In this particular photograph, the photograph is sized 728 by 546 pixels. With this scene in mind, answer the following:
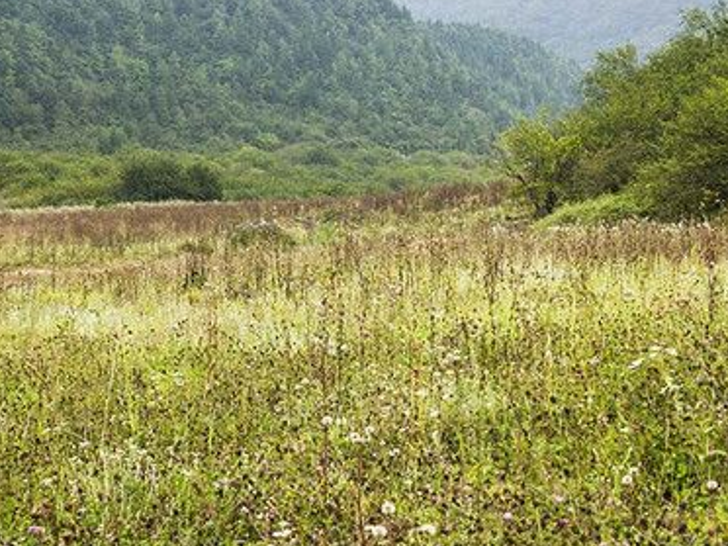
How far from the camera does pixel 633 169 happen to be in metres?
23.0

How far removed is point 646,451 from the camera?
12.8 ft

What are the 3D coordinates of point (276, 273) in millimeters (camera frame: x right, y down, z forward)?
(-1152, 11, 10937)

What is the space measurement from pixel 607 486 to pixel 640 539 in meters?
0.83

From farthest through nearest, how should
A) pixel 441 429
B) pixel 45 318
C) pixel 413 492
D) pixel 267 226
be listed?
pixel 267 226 → pixel 45 318 → pixel 441 429 → pixel 413 492

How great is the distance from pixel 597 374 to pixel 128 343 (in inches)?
185

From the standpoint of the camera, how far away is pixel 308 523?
12.0 ft

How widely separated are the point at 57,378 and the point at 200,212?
2873 centimetres

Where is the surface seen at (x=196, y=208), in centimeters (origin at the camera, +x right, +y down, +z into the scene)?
(-773, -296, 3832)

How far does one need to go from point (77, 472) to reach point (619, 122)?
24526 millimetres

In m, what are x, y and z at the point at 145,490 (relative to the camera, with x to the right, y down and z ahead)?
(-1.13, 1.14, 4.24)

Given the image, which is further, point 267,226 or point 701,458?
point 267,226

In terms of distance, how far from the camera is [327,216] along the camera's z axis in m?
30.8

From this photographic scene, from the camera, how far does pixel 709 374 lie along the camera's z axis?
167 inches

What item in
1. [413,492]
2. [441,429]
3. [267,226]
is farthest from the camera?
[267,226]

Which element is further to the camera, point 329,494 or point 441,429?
point 441,429

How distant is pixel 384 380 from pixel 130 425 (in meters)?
1.70

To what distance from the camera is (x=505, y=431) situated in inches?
175

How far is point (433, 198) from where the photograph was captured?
3258cm

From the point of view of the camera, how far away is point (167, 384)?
637 cm

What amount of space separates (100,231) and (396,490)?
25467mm

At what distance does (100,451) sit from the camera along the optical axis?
4350 mm

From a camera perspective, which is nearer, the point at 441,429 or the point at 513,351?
the point at 441,429
